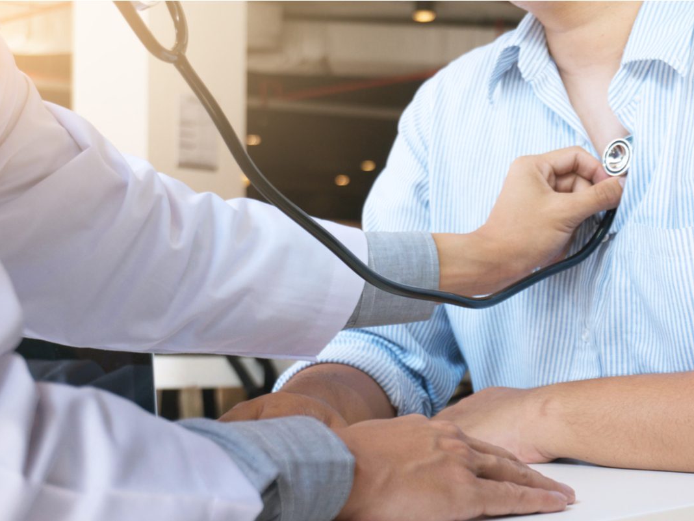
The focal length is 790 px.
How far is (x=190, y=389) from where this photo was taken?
9.98ft

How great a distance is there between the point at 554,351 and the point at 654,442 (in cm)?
27

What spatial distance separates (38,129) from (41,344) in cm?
26

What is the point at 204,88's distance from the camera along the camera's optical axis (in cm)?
63

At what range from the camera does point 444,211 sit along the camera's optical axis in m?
1.17

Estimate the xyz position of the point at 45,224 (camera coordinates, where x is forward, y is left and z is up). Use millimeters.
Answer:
(735, 282, 33)

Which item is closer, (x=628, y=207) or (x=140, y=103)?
(x=628, y=207)

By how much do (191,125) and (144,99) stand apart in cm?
19

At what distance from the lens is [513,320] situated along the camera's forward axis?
3.53 feet

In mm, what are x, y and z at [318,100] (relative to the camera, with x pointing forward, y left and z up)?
(7335, 269, 1488)

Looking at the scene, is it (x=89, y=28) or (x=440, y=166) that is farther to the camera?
(x=89, y=28)

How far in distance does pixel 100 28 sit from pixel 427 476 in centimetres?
260

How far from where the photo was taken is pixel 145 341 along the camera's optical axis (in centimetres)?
83

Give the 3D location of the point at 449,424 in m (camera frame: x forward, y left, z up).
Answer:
(0.63, -0.08, -0.13)

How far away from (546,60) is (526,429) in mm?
532

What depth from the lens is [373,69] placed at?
21.3ft

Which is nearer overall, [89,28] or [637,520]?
[637,520]

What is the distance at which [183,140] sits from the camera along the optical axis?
2.77 meters

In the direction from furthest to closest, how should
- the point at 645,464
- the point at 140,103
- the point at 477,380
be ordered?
the point at 140,103 > the point at 477,380 > the point at 645,464

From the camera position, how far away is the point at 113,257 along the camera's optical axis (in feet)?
2.55

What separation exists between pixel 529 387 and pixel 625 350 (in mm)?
124

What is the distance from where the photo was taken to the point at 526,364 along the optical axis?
1.05 m

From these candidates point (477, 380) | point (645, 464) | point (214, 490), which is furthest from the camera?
point (477, 380)
